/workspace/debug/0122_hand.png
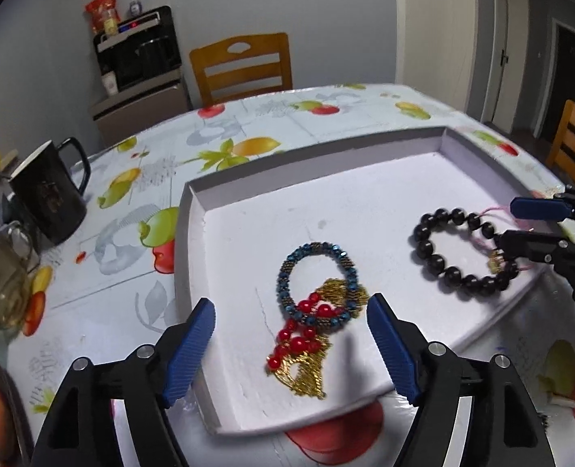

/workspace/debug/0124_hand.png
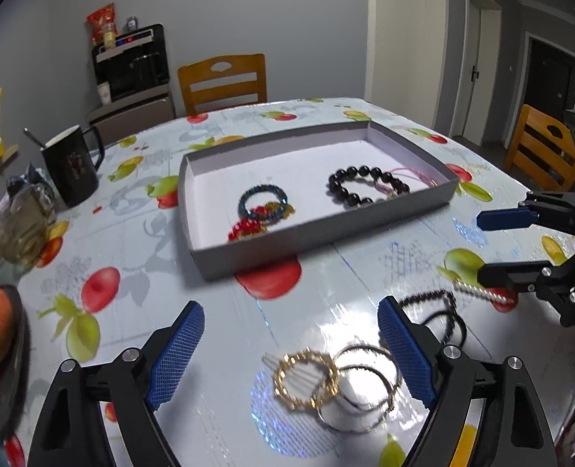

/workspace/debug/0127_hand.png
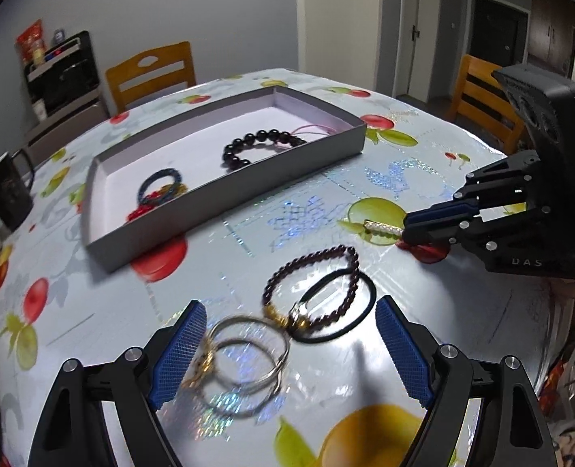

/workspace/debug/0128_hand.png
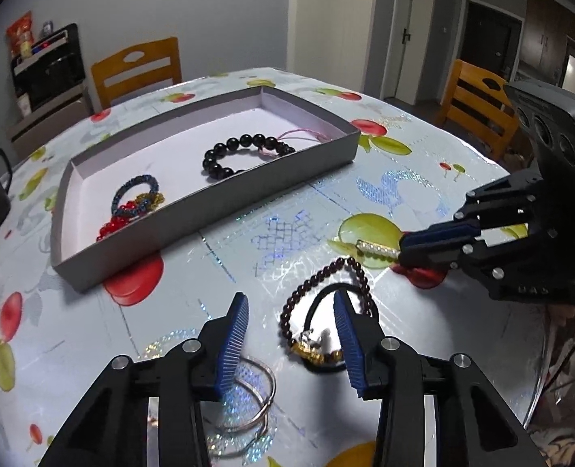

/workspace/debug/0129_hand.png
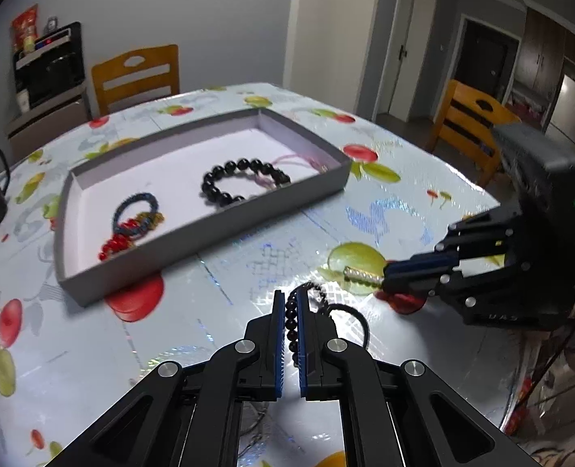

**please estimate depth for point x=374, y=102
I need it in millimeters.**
Approx. 2339 millimeters.

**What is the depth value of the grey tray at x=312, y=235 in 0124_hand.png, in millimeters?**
Approx. 199 millimeters.

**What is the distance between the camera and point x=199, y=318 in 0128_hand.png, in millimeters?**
Approx. 137 millimeters.

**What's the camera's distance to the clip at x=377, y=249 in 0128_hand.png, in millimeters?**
Approx. 171 millimeters.

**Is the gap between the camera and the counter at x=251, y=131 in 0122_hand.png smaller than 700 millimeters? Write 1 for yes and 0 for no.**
1

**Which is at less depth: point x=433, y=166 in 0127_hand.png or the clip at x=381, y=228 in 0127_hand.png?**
The clip at x=381, y=228 in 0127_hand.png.

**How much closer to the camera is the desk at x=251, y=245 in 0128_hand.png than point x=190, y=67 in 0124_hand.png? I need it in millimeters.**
709 millimeters.

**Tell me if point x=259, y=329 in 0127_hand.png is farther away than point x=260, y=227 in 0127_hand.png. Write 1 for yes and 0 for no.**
0

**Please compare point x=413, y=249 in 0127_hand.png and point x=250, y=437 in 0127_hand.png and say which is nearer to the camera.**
Point x=250, y=437 in 0127_hand.png.

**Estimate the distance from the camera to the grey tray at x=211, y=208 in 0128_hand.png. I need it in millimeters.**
Approx. 176 millimeters.

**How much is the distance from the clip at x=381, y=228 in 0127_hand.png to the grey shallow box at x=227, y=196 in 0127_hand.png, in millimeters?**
Approx. 125 millimeters.

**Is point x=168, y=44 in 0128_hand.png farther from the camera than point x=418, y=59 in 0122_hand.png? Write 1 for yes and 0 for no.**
0

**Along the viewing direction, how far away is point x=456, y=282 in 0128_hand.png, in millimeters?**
Approx. 154 millimeters.

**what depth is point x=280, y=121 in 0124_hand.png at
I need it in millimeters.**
Approx. 475 millimeters.

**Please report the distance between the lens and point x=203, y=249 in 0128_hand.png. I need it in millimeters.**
Approx. 173 millimeters.

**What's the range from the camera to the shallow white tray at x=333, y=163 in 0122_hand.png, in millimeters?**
Approx. 228 millimeters.

